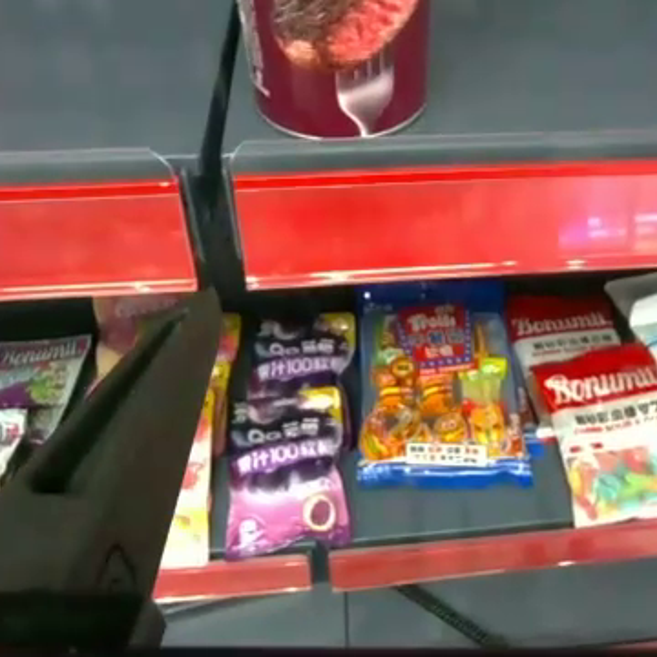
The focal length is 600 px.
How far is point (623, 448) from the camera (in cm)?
57.8
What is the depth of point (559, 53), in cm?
25.8
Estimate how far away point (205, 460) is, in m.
0.55
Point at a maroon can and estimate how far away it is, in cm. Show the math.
Location: (336, 52)
Edges: (250, 69), (426, 69)
Size in the image = 426 - 250 = 176 px
Actual size: about 6.0 cm
Depth = focal length * actual size / size in the image = 600 * 6.0 / 176 = 20.5 cm
